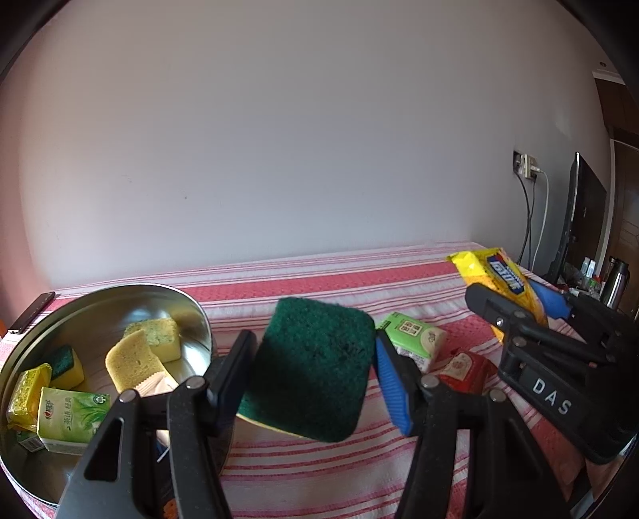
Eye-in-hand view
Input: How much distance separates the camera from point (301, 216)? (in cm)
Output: About 44.4 cm.
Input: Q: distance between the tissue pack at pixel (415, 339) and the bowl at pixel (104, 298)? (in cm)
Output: About 34.3 cm.
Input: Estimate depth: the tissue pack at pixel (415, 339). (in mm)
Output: About 203 mm.
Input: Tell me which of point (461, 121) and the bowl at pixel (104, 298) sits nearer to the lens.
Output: The bowl at pixel (104, 298).
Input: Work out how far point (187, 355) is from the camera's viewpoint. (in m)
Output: About 0.213 m.
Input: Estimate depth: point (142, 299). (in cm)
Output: About 22.2 cm.
